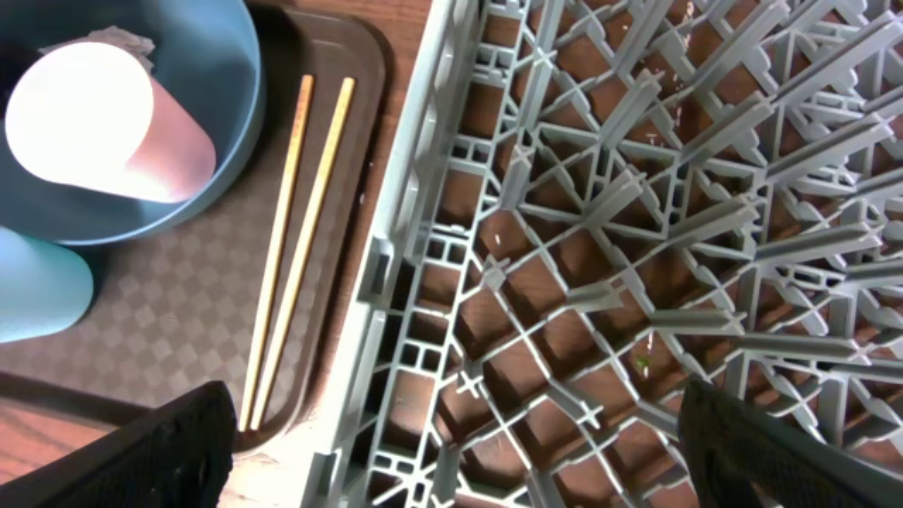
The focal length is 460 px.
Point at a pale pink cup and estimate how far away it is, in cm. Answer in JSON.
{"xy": [105, 136], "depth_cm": 22.8}
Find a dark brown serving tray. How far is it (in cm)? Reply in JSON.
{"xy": [158, 340], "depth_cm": 30.0}
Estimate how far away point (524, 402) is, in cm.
27.5
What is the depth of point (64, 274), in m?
0.282
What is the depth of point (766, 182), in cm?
28.1
